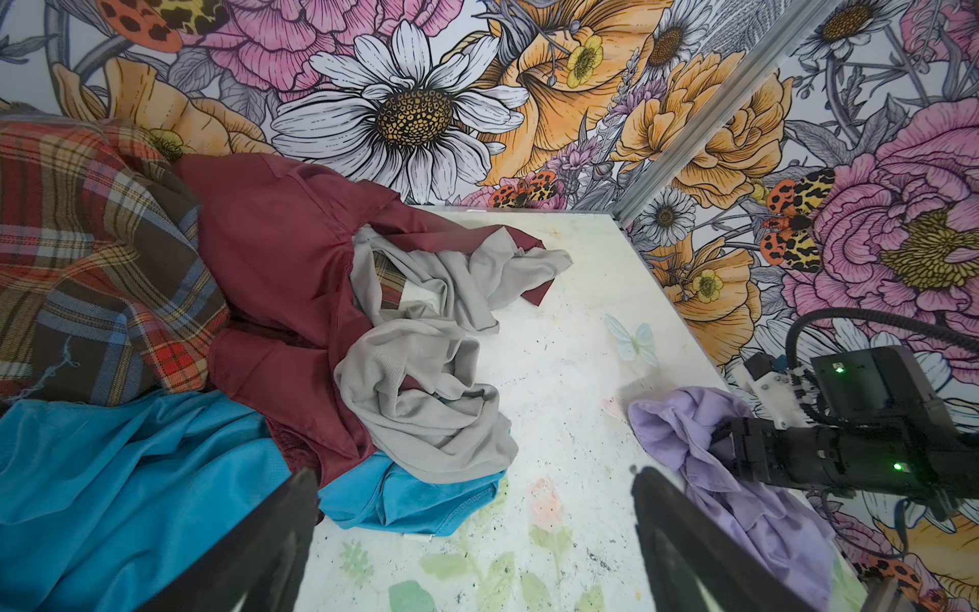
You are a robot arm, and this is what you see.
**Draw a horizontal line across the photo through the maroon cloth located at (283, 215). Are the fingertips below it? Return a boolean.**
True.

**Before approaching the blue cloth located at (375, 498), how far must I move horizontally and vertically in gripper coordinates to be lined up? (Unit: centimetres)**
Left by 8.9 centimetres / down by 20.2 centimetres.

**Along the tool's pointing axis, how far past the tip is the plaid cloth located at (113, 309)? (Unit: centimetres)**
13.9 centimetres.

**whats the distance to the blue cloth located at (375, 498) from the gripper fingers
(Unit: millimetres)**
261 millimetres.

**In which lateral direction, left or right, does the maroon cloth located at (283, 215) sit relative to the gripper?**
Left.

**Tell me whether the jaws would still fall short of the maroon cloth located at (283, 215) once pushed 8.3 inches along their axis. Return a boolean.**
True

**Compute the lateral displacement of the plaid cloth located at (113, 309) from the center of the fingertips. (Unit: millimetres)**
Left by 236 millimetres.

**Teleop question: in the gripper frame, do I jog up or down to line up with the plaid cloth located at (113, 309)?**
Down.

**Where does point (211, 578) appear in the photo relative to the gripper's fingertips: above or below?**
Below.

